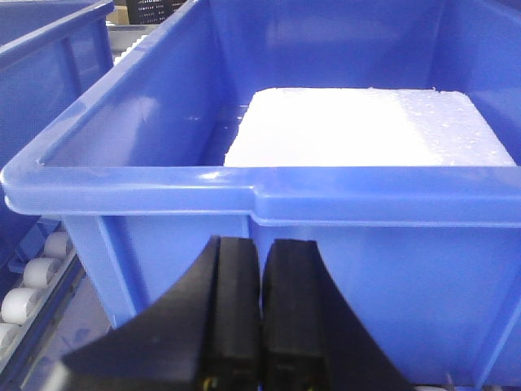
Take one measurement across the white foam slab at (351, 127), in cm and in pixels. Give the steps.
Real size: about 24.3 cm
Edges: (238, 128), (489, 126)
Size in the image = sqrt((489 - 238)^2 + (128 - 126)^2) = 251 px
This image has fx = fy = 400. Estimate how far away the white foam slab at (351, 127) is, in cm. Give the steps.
Distance = focal length * real size / size in the image = 400 * 24.3 / 251 = 38.7 cm
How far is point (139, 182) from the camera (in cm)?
16.5
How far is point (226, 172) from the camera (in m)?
0.17
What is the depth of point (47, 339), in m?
0.29
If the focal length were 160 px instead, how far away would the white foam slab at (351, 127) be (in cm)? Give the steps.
Distance = focal length * real size / size in the image = 160 * 24.3 / 251 = 15.5 cm
